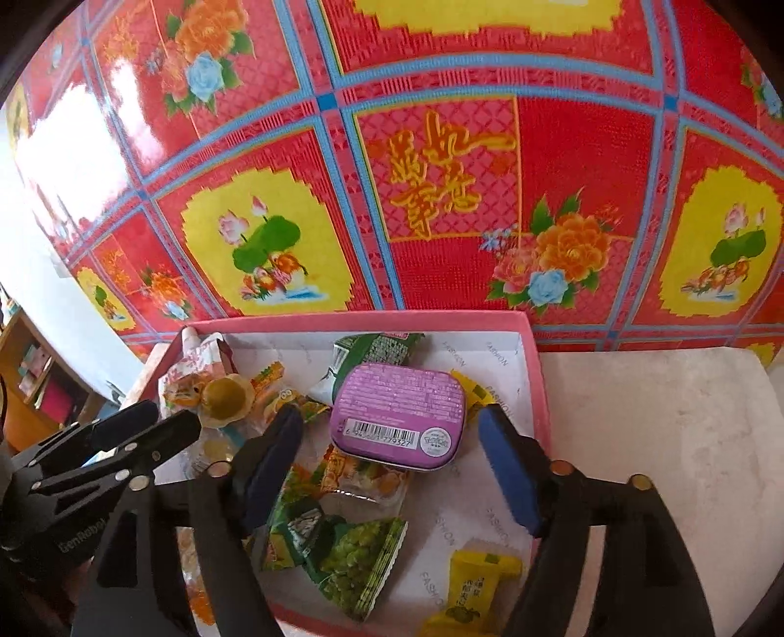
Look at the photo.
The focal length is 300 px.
From this photo, how wide is the purple tin?
A. 4 cm
B. 9 cm
C. 6 cm
D. 2 cm
=> C. 6 cm
Find the distance between the shallow pink cardboard tray and the camera.
A. 12 cm
B. 6 cm
C. 4 cm
D. 9 cm
=> A. 12 cm
